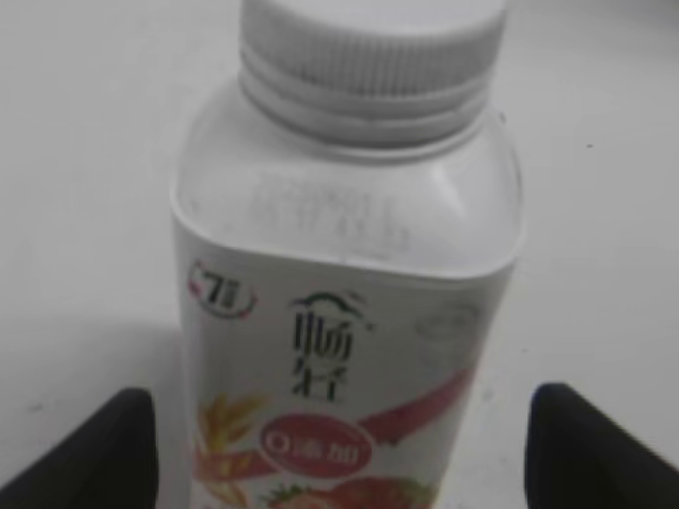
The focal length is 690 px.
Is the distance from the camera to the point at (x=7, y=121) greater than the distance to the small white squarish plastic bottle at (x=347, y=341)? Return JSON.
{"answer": true}
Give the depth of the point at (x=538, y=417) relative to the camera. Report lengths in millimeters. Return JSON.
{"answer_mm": 115}
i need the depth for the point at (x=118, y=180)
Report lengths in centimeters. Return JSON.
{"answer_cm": 26}
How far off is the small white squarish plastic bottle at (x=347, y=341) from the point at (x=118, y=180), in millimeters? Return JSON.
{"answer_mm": 177}
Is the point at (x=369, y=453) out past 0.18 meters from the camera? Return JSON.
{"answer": false}
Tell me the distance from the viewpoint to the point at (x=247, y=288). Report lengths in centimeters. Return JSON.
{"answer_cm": 11}
